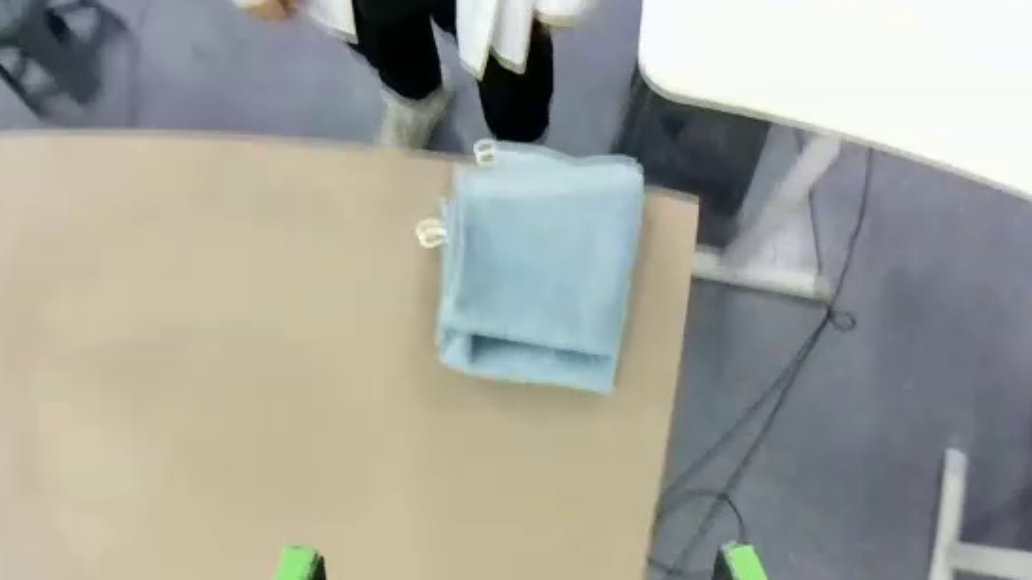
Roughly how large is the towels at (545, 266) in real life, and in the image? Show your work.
Physical span: about 18.0 cm
Edges: (442, 253), (632, 278)
Span in pixels = sqrt((632 - 442)^2 + (278 - 253)^2) = 192 px
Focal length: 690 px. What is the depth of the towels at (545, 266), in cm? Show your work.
Distance = focal length * physical span / span in pixels = 690 * 18.0 / 192 = 64.7 cm
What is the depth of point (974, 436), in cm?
143.9
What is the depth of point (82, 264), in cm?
69.7
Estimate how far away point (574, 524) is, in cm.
62.2
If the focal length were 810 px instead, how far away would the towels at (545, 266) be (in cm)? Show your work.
Distance = focal length * physical span / span in pixels = 810 * 18.0 / 192 = 75.9 cm
